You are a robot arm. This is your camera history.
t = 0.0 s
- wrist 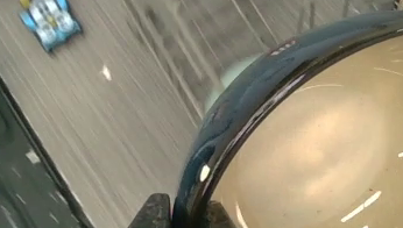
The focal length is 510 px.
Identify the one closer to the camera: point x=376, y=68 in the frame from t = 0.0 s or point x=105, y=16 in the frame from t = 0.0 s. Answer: Point x=376, y=68 in the frame from t = 0.0 s.
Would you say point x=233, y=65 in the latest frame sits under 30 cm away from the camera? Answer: No.
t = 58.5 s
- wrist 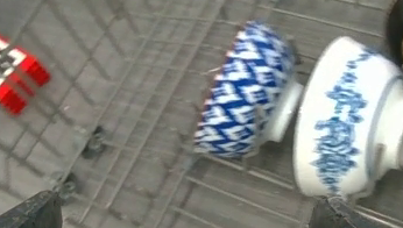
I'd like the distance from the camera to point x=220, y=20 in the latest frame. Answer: About 54.0 cm.
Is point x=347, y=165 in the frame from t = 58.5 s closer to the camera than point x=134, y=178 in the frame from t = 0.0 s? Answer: Yes.
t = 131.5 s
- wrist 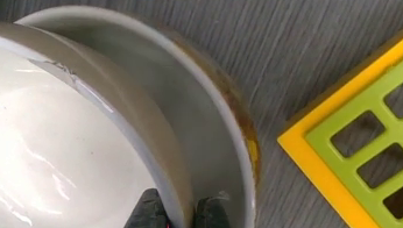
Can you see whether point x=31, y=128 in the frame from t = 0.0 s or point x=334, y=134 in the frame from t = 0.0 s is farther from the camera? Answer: Point x=31, y=128 in the frame from t = 0.0 s.
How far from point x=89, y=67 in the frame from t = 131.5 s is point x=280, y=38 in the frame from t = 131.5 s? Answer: About 10.3 cm.
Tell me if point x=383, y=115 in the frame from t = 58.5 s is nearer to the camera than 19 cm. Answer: No.
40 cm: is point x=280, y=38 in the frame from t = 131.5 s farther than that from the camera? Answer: No.
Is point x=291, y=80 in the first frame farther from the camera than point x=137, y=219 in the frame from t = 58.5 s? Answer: No.
